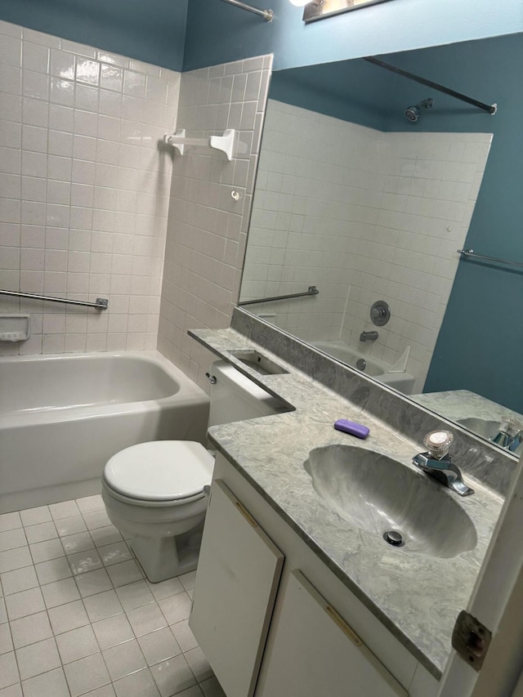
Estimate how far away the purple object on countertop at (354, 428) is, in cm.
134.2
